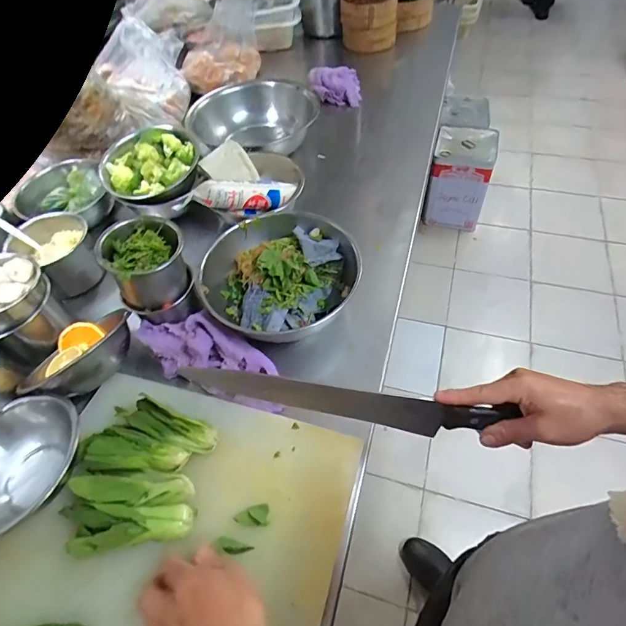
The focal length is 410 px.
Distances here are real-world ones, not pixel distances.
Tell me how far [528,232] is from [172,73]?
64.24 inches

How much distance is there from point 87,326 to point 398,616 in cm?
109.9

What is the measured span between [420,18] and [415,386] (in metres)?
1.20

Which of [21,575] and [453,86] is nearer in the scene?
[21,575]

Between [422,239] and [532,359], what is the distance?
669mm

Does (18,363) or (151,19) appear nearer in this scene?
(18,363)

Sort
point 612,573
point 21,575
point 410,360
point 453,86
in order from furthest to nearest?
point 453,86, point 410,360, point 21,575, point 612,573

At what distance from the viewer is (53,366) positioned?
538 millimetres

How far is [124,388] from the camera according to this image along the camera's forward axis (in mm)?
539

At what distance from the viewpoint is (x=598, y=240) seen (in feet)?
5.99

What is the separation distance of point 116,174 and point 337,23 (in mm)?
842

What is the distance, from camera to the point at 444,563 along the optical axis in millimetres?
1098

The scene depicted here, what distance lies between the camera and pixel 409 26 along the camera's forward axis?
1.14 meters

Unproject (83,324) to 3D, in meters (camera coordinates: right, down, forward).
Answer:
(-0.312, 0.016, 0.562)

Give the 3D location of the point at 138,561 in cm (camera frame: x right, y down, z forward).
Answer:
(-17.6, 25.1, 41.9)

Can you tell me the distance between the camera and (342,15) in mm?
1122

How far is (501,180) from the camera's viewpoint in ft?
7.13

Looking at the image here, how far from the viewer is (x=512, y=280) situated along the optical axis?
174.2 cm

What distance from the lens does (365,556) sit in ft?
3.86

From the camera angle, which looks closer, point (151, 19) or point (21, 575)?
point (21, 575)

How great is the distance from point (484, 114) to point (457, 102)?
14.5 cm

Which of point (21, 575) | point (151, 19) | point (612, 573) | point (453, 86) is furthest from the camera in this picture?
point (453, 86)

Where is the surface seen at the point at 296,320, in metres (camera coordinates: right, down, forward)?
(-0.023, 0.010, 0.569)
